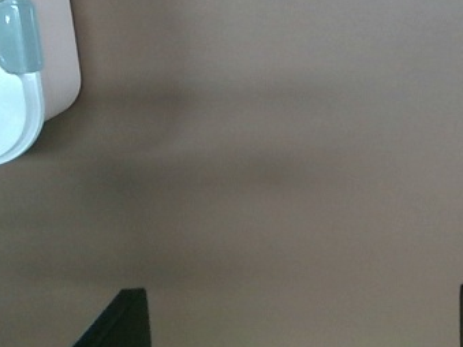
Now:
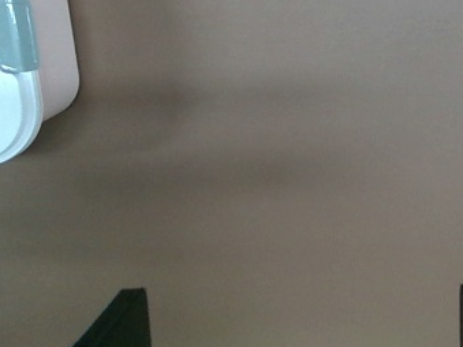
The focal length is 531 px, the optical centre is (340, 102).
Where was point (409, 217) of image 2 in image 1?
[409, 219]
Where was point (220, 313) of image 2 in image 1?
[221, 314]
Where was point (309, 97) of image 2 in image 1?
[310, 98]
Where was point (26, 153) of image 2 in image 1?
[28, 153]
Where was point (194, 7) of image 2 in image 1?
[196, 8]
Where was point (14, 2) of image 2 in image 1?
[18, 3]
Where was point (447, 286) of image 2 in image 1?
[447, 287]
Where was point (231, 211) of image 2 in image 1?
[232, 211]
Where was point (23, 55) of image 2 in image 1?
[27, 56]
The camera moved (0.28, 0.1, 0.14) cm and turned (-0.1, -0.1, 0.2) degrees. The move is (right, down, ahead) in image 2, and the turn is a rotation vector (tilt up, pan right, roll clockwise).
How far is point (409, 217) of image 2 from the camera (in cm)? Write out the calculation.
Same point in image 1: (409, 219)
Lens distortion: small
Corrected for the turn = (409, 219) rotated by (0.1, 0.1, -0.2) degrees = (410, 218)
Parallax in x = 410 - 409 = 1 px, too small to triangulate
Estimated depth: about 65.7 cm
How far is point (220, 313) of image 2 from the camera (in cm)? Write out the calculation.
Same point in image 1: (221, 314)
Lens distortion: small
Corrected for the turn = (221, 314) rotated by (0.1, 0.1, -0.2) degrees = (223, 313)
Parallax in x = 223 - 220 = 3 px, too small to triangulate
Estimated depth: about 68.7 cm
